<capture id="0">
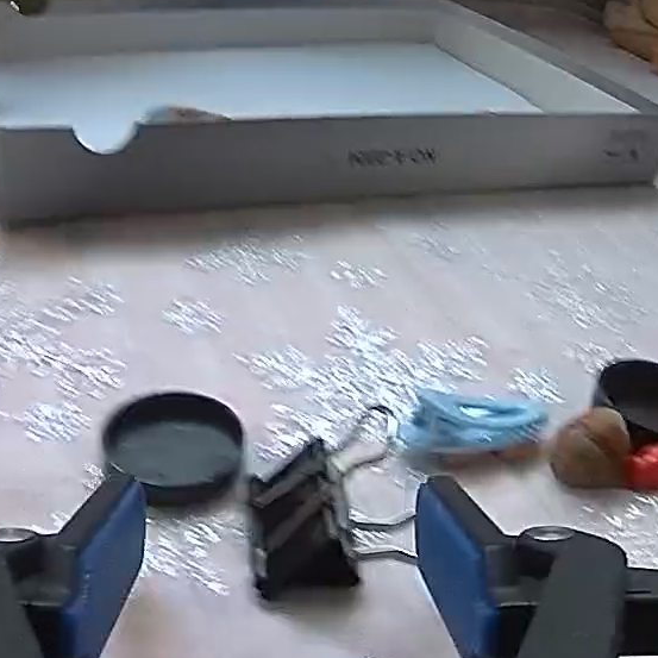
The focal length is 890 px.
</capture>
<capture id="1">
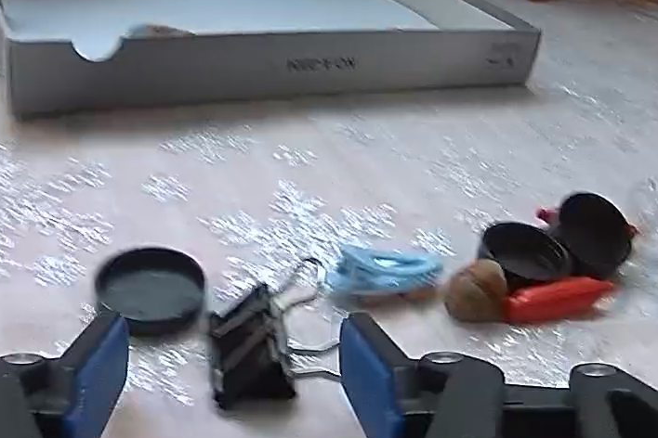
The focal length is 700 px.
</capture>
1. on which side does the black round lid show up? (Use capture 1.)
left
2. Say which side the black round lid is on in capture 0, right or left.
left
